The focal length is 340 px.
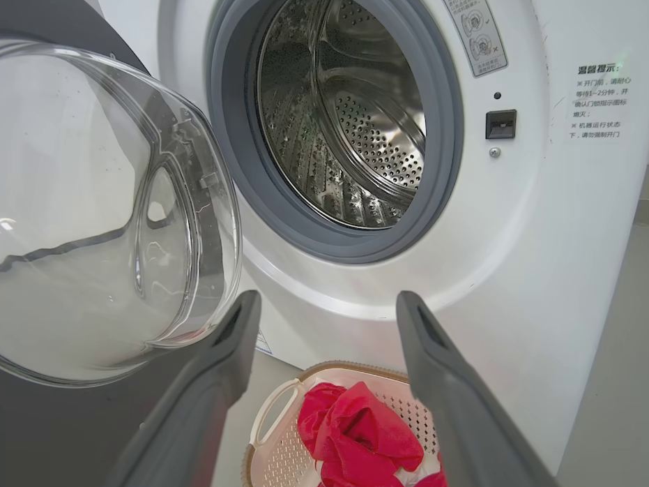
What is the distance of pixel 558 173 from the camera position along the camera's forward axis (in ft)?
0.83

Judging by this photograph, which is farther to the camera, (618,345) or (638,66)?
(618,345)

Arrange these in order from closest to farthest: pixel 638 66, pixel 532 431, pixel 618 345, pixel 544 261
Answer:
pixel 638 66 < pixel 544 261 < pixel 532 431 < pixel 618 345

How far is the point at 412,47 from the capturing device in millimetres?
277

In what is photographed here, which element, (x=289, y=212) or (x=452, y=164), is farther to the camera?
(x=289, y=212)

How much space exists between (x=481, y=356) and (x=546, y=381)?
2.52 inches

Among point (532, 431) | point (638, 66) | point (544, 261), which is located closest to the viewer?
point (638, 66)

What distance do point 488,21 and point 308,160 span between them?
448 millimetres

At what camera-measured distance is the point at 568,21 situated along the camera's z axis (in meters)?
0.21

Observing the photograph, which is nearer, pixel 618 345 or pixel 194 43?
pixel 194 43

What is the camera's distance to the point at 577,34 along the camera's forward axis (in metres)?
0.21

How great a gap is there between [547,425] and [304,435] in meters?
0.30

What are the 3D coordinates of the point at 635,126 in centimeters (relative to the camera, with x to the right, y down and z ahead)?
(19.9, -7.5, 21.7)

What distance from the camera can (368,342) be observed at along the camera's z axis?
0.49 metres

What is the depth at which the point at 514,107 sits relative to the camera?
0.866 ft

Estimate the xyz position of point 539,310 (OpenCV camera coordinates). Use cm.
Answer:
(19.8, 6.2, 31.7)

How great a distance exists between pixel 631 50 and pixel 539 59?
5.0cm

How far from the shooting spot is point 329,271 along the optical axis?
49.0 centimetres

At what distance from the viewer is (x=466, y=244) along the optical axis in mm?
347

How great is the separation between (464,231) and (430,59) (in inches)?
6.31

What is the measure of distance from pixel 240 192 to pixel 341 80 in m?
0.33

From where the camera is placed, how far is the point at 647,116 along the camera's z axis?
0.21 m

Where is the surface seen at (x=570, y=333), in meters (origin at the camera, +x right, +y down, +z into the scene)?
(0.223, 0.082, 0.312)
